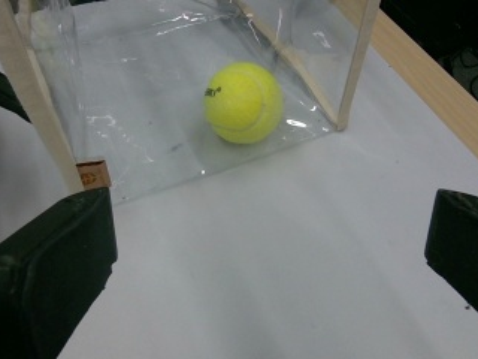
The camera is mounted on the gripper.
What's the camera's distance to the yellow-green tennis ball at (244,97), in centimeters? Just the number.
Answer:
24.7
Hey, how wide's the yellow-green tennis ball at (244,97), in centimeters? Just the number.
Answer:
6.1
